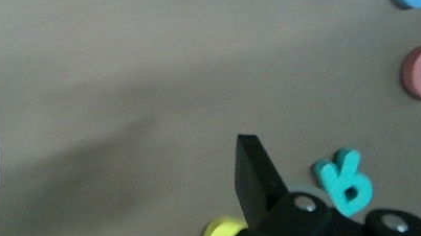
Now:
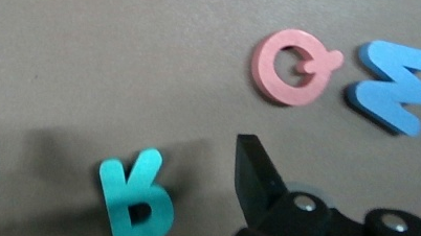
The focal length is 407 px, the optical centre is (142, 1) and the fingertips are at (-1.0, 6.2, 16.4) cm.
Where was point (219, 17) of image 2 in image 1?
[368, 41]
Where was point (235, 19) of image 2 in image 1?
[382, 42]
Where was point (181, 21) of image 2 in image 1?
[335, 46]
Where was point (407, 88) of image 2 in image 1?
out of view
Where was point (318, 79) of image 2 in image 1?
out of view
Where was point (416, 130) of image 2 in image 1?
out of view
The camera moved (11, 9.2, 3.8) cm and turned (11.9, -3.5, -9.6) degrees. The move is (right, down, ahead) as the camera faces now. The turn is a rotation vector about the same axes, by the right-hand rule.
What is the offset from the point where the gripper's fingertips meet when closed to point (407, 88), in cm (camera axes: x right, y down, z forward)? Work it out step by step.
Same point in image 1: out of view, so can't triangulate
Estimated depth ≈ 17.6 cm
Right of the camera = (x − centre x) × depth ÷ focal length = (407 − 142) × 17.6 ÷ 407 = 11.5 cm
Down from the camera = (y − centre y) × depth ÷ focal length = (88 − 1) × 17.6 ÷ 407 = 3.8 cm
Offset = (right, down, depth) − fingertips = (11.5, 3.8, 17.6) − (-1.0, 6.2, 16.4) = (12.5, -2.4, 1.2) cm
Would closing now pinch that exact spot? no
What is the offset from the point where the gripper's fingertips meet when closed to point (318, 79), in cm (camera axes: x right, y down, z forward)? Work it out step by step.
Same point in image 1: out of view, so can't triangulate
Estimated depth ≈ 17.3 cm
Right of the camera = (x − centre x) × depth ÷ focal length = (318 − 142) × 17.3 ÷ 407 = 7.5 cm
Down from the camera = (y − centre y) × depth ÷ focal length = (79 − 1) × 17.3 ÷ 407 = 3.3 cm
Offset = (right, down, depth) − fingertips = (7.5, 3.3, 17.3) − (-1.0, 6.2, 16.4) = (8.5, -2.9, 0.9) cm
Would closing now pinch that exact spot? no
